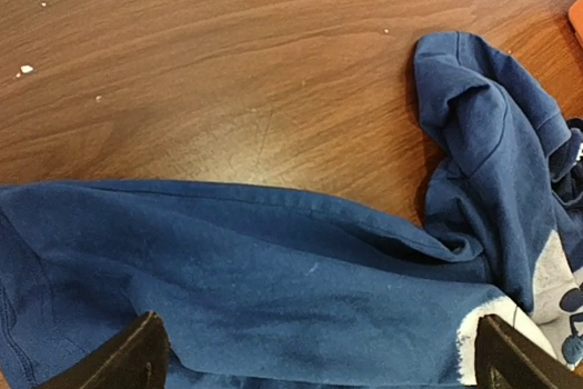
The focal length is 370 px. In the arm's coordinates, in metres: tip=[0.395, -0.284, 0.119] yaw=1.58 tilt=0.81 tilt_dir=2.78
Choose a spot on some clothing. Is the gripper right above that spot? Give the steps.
Clothing: at (289, 296)
Going straight down, the gripper lands at: (257, 306)
Offset right in the picture ≈ 0.017 m
Offset up in the picture ≈ 0.005 m
Picture right, in the arm's axes = (cos(yaw), sin(yaw)) = (cos(1.58), sin(1.58)) = (-0.009, 1.000)
Picture up, in the arm's axes = (-sin(yaw), cos(yaw)) = (-1.000, -0.009)
Move = offset right * picture right + offset up * picture up = 0.017 * (-0.009, 1.000) + 0.005 * (-1.000, -0.009) = (-0.005, 0.017) m
New position = tip + move = (0.395, -0.284) + (-0.005, 0.017) = (0.390, -0.267) m
Length of the move = sqrt((-0.005)^2 + 0.017^2) = 0.018 m
Lined up (within 0.02 m)? 0.018 < 0.02, so yes
